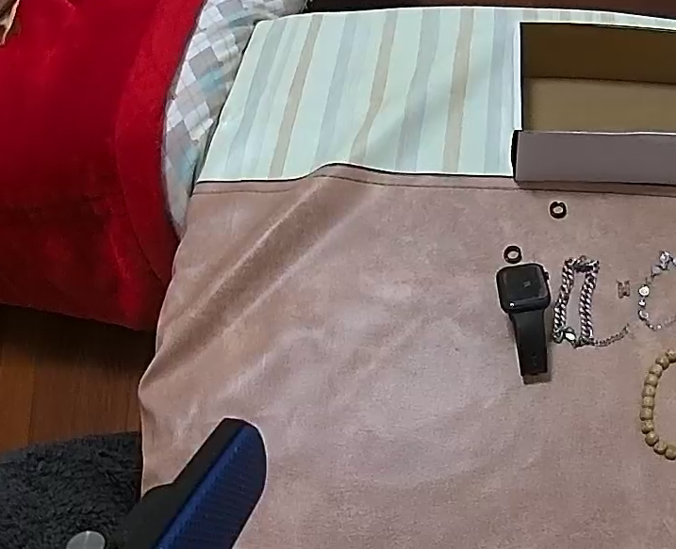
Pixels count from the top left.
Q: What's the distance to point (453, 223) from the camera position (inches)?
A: 18 in
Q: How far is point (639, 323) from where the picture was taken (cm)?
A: 38 cm
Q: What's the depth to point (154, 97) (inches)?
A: 20 in
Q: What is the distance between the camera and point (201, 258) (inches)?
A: 19 in
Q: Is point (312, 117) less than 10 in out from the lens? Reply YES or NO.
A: NO
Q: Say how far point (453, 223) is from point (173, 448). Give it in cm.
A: 29 cm
